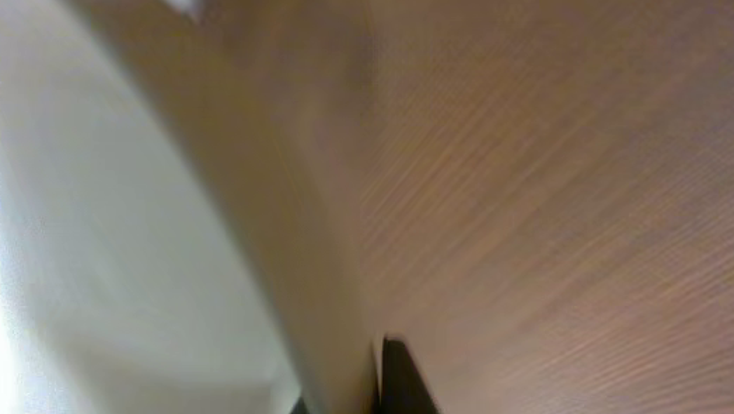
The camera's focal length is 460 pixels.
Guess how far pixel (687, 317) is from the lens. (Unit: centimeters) 20.6 centimetres
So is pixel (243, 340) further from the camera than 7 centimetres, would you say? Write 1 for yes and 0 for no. 1
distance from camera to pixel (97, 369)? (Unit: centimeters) 13.9 centimetres
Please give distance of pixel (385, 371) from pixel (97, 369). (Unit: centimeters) 11.1 centimetres
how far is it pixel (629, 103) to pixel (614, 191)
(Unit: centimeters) 4.0 centimetres
